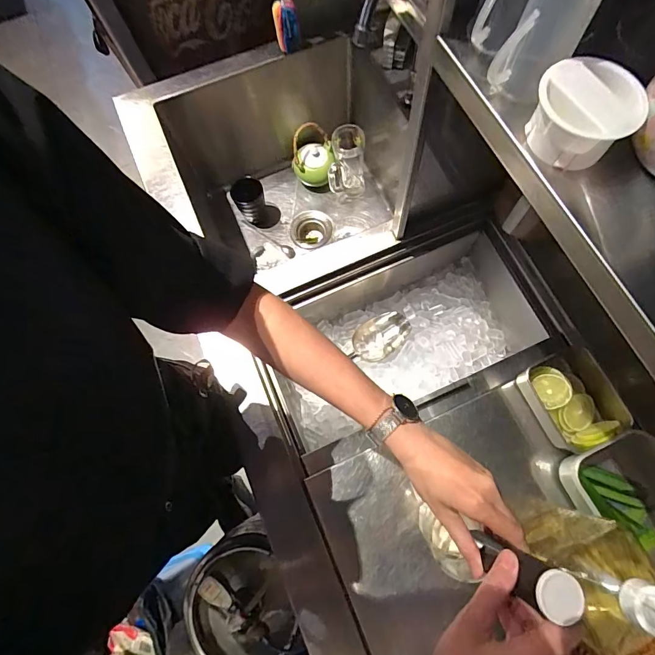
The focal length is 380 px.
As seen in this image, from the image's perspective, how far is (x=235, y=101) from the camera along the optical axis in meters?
0.889

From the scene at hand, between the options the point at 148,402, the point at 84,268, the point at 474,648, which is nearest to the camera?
the point at 474,648

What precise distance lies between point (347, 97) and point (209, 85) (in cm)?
39.9

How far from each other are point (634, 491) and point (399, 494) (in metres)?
0.334

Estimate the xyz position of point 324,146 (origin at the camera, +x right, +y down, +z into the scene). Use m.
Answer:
(-0.005, -0.488, 1.033)

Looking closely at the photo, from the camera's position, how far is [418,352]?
31.29 inches

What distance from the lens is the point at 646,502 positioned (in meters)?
0.519

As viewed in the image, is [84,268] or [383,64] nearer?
[84,268]

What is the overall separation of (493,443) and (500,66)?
471 millimetres

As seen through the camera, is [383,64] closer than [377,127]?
Yes

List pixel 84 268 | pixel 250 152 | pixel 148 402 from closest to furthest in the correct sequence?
1. pixel 84 268
2. pixel 148 402
3. pixel 250 152

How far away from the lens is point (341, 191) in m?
1.053

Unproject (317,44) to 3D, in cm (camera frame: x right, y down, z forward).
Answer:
(-1.9, -62.1, 84.3)

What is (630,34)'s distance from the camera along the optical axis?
0.340 metres

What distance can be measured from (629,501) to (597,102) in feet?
1.783

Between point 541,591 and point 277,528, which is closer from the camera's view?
point 541,591

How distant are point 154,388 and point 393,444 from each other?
351 mm

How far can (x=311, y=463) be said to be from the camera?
1.954 feet

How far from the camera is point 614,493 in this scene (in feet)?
1.715

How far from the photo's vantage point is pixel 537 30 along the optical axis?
0.265 meters

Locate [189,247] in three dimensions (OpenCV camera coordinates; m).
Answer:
(-0.110, -0.064, 0.315)

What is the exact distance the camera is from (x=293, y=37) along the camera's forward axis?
822mm

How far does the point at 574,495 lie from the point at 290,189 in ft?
3.130
